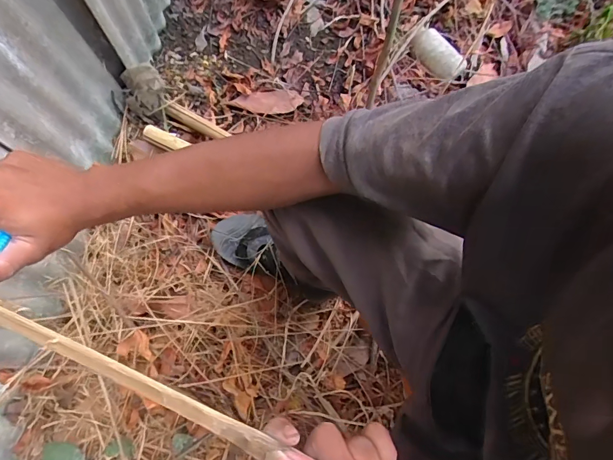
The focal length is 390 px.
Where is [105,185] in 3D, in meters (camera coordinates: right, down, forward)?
(-0.191, -0.042, 0.374)

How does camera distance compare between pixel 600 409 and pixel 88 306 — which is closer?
pixel 600 409

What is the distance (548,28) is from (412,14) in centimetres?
37.1

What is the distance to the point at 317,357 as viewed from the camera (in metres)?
0.76

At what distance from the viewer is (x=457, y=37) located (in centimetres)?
110.3

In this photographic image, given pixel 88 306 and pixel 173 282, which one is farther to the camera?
pixel 173 282

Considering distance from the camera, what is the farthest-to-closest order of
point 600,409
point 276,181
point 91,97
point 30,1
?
point 91,97 → point 30,1 → point 276,181 → point 600,409

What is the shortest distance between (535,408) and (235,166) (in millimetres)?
381

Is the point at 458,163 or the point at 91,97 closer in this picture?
the point at 458,163

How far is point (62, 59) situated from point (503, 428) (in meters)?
0.93

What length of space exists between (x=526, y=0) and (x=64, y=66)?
115.6cm

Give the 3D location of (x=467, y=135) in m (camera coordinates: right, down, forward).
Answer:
(0.111, -0.065, 0.272)

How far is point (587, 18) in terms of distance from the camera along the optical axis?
3.636 feet

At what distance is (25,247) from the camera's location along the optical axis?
33.0cm

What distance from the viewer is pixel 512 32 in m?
1.07

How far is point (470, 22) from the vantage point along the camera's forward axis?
3.635 ft

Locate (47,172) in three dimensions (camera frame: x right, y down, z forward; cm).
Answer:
(-23.7, -5.2, 36.2)

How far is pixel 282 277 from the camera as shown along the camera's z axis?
830 mm

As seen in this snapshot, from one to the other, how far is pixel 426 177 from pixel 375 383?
57.9cm

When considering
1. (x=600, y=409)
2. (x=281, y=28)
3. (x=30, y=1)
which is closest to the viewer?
(x=600, y=409)

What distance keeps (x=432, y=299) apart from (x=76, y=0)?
2.737ft

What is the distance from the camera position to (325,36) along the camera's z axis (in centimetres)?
108.0

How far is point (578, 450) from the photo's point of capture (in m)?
0.26
